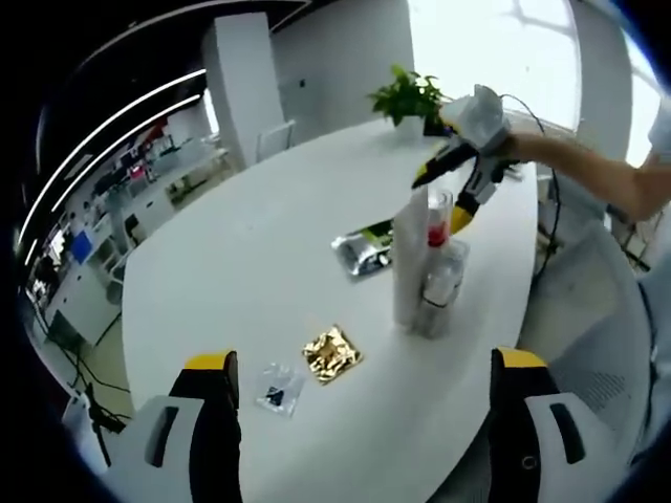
How far do you reckon the white round table located at (251, 262) is from the potted plant located at (408, 100)?
Answer: 34.3 in.
Along the viewing direction, how far away is the gold sachet located at (330, 352)?
Answer: 10.6 in.
Looking at this photo, what's the depth of the white round table located at (251, 262)?
Answer: 16.6 in.
In this image, which is closer: the surface at (305, 121) or the potted plant located at (408, 100)?
Answer: The potted plant located at (408, 100).
Depth to the white tube located at (406, 258), please.
Answer: 7.2 in.
